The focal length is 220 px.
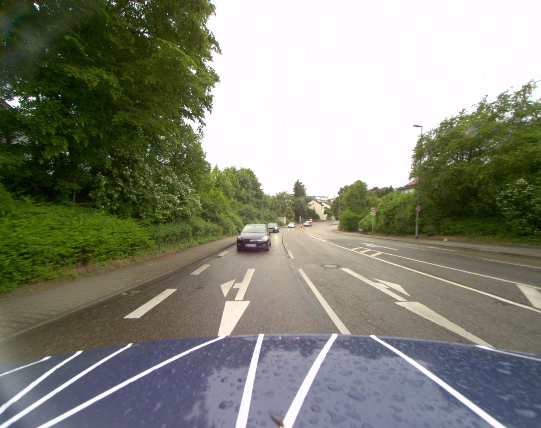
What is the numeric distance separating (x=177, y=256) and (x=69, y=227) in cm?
437

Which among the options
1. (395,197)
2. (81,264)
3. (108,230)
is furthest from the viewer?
(395,197)

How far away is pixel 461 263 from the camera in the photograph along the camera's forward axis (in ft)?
28.7

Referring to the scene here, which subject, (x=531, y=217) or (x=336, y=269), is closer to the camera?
(x=336, y=269)

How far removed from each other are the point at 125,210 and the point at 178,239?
2.85 metres

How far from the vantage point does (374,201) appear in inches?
1634

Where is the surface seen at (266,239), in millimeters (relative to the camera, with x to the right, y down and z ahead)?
(-260, 1402, 11867)

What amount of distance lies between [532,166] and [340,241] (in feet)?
40.0

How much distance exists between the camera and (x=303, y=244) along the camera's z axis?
15398 mm

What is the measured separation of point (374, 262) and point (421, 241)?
12.6 m

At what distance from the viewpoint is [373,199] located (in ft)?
152

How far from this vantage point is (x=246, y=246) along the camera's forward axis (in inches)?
420

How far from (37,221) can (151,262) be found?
365 cm

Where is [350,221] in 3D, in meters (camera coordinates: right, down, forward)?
(15.48, 1.49, 43.01)

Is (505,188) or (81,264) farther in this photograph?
(505,188)

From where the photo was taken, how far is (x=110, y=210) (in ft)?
28.2

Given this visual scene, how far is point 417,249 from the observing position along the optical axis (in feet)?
43.1

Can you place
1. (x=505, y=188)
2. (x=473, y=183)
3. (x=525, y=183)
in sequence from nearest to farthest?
1. (x=525, y=183)
2. (x=505, y=188)
3. (x=473, y=183)

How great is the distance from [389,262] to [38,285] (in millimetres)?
10653

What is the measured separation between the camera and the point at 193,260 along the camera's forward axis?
8795 mm

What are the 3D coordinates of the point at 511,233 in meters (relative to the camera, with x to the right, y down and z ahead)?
(14.23, 1.16, 13.47)

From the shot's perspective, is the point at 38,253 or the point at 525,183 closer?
the point at 38,253

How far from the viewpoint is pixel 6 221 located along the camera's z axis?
4.88 meters
